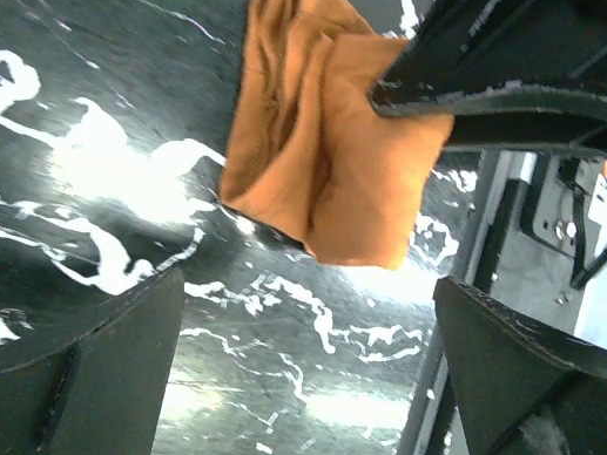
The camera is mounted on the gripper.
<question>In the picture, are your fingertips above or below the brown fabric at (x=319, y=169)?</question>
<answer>Below.</answer>
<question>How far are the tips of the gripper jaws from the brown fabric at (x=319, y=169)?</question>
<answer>Around 59 millimetres.</answer>
